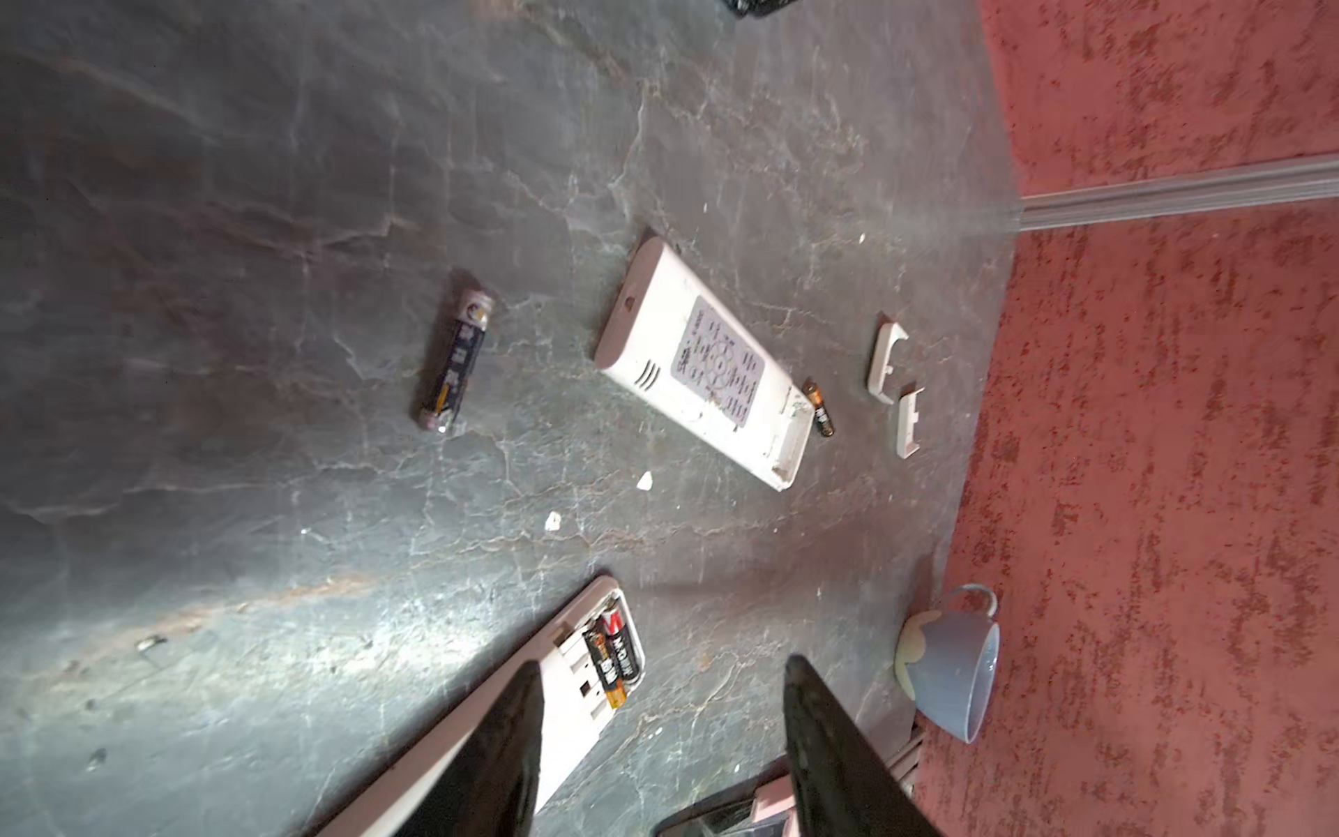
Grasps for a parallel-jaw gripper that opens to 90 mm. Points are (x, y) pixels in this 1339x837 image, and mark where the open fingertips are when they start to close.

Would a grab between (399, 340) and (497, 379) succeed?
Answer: Yes

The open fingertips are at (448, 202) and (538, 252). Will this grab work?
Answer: No

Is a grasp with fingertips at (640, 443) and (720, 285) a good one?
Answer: Yes

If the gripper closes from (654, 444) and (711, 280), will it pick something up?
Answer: Yes

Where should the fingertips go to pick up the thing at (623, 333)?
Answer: [[671, 472], [747, 307]]

